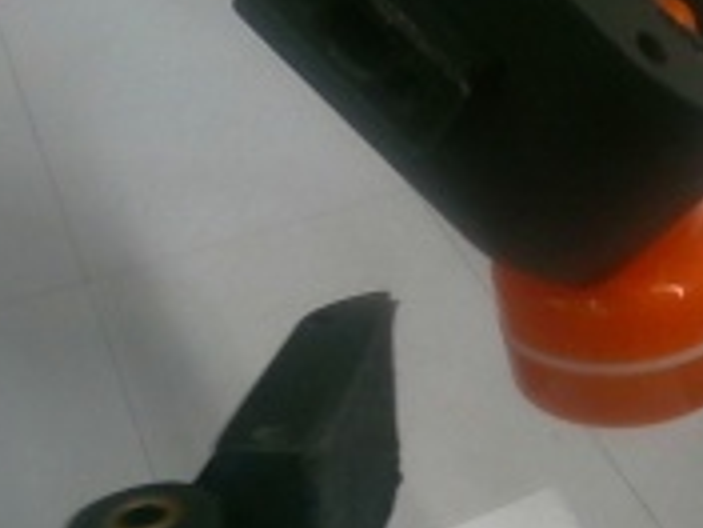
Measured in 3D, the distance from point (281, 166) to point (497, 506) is 5.0 in.
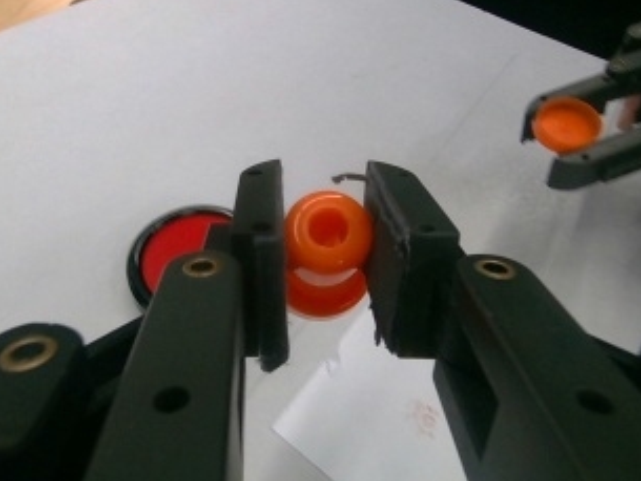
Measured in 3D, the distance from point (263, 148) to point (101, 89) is 4.5 in.
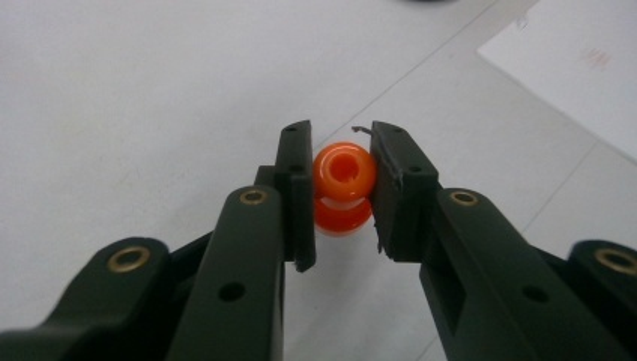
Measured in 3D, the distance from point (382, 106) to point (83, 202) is 5.7 in.
